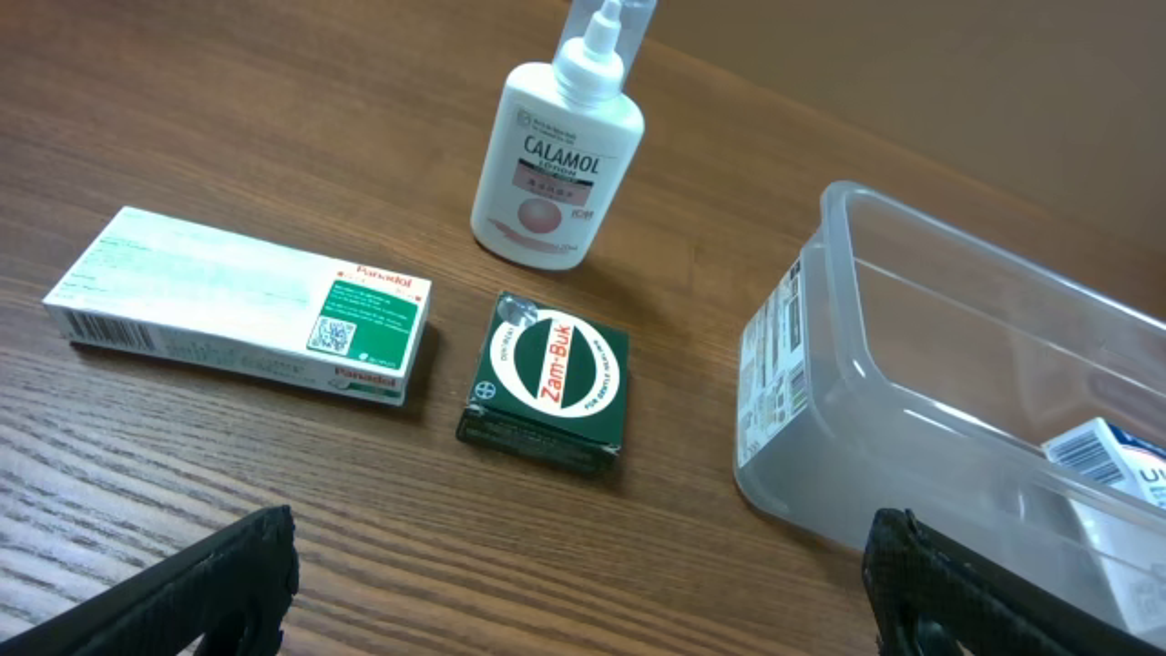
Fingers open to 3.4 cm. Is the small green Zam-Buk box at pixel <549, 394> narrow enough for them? no
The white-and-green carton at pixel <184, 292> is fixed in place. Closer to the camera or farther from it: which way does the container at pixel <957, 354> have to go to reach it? closer
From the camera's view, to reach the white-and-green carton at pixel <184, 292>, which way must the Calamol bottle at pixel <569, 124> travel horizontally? left
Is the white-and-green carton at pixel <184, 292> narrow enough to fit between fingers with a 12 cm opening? yes
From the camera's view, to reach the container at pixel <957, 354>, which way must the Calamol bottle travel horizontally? right
